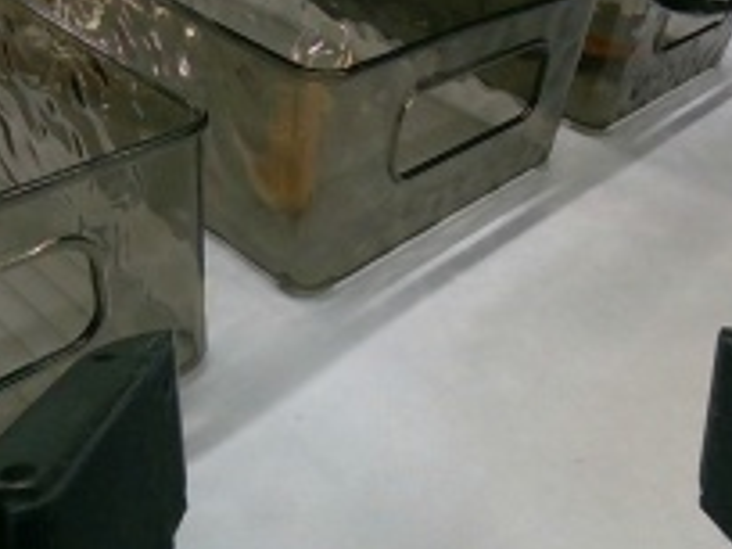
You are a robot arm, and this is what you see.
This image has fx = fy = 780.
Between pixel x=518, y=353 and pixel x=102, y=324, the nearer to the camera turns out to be pixel x=102, y=324.
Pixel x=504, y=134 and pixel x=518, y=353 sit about 9 cm from each other.
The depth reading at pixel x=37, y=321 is 23 cm.
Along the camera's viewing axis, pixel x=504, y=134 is 29 cm out.
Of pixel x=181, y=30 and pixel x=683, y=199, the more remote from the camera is pixel x=683, y=199.
